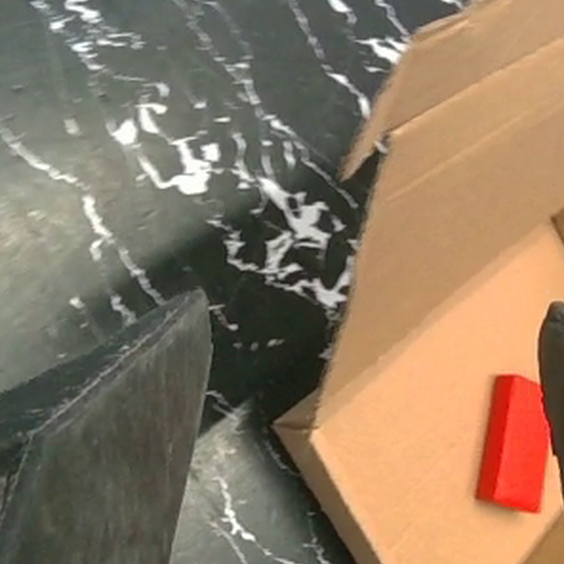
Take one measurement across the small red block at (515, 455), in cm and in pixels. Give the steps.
Actual size ≈ 5.8 cm
Opposite edges: (507, 506), (528, 380)
Size in pixels = √((528 − 507)² + (506 − 380)²) = 128 px
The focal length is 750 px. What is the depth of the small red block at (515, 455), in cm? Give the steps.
Distance from the camera = focal length × actual size / size in pixels = 750 × 5.8 / 128 = 34.0 cm
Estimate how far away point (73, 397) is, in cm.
9.1
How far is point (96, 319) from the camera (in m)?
0.26
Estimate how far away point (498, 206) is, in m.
0.28
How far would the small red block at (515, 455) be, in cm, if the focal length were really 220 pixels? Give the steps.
Distance from the camera = focal length × actual size / size in pixels = 220 × 5.8 / 128 = 10.0 cm
